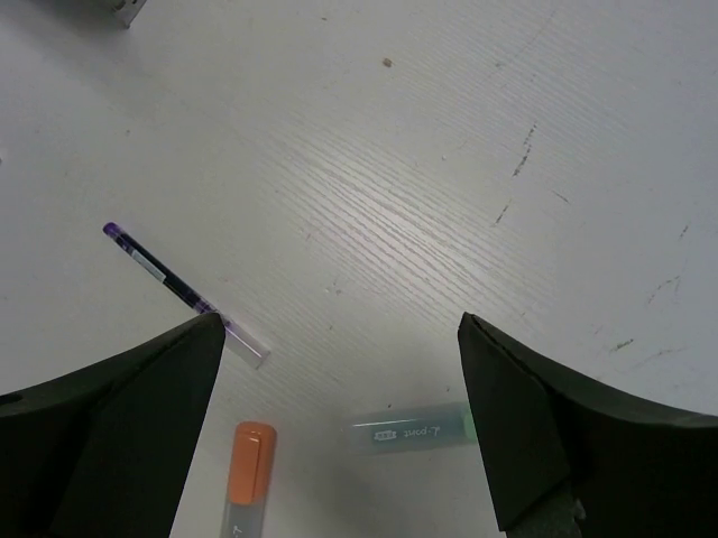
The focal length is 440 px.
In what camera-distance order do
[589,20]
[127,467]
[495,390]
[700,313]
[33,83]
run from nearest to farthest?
[127,467] < [495,390] < [700,313] < [589,20] < [33,83]

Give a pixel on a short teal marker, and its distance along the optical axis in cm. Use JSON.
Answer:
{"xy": [408, 430], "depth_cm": 26.9}

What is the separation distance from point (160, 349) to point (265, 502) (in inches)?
7.96

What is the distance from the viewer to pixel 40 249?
0.305 m

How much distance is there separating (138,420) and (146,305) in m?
0.221

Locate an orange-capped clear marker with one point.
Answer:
(251, 460)

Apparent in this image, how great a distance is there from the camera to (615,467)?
0.062 metres

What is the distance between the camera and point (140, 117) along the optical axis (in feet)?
1.010

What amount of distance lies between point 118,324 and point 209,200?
10.4 cm

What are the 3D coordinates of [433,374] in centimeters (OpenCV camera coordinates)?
(4.6, 6.1, 27.1)

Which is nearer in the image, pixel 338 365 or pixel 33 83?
pixel 338 365

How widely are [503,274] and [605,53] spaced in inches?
6.25

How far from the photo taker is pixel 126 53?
314 millimetres

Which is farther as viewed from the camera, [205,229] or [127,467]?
[205,229]

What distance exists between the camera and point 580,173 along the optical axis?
274 millimetres

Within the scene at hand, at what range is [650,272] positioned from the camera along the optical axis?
0.264 meters

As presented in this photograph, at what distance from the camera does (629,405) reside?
77 millimetres

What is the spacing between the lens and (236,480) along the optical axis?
0.262 metres

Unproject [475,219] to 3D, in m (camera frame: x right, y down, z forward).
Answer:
(0.073, -0.036, 0.278)
